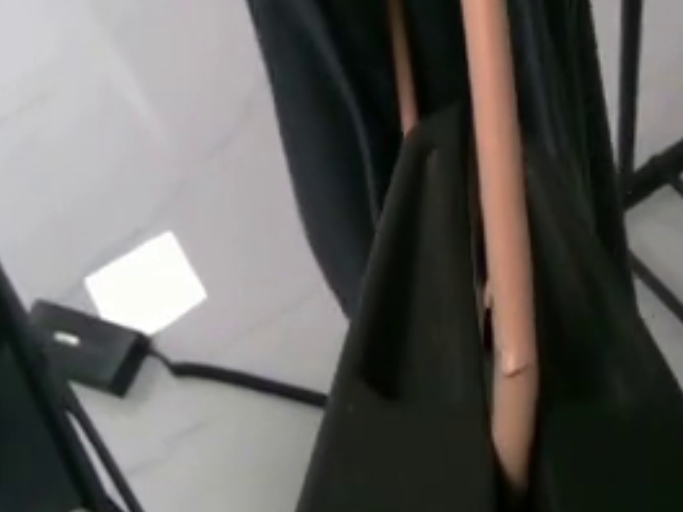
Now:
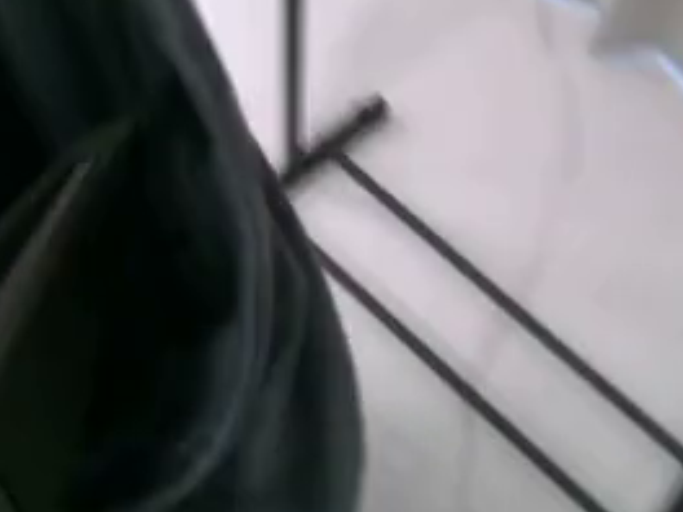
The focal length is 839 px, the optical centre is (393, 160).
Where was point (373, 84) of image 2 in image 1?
out of view
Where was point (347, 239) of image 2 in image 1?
[681, 266]
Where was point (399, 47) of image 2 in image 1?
out of view
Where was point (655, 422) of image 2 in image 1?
out of view
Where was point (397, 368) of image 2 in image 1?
out of view
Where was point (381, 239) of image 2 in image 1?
out of view
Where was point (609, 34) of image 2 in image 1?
out of view
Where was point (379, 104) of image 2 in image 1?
out of view
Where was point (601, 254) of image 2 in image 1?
out of view
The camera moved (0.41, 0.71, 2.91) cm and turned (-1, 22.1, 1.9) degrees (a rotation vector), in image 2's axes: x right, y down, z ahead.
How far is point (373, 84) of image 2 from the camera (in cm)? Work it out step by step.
In image 1: out of view, so can't triangulate
Depth by eye: about 143.1 cm
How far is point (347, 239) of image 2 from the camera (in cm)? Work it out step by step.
In image 1: (681, 266)
Lens distortion: small
Without the rotation = (681, 266) rotated by (1, -22.1, -1.9) degrees = (349, 242)
Disparity in y = 242 - 239 = 3 px, too small to triangulate
Depth by eye: about 124.9 cm
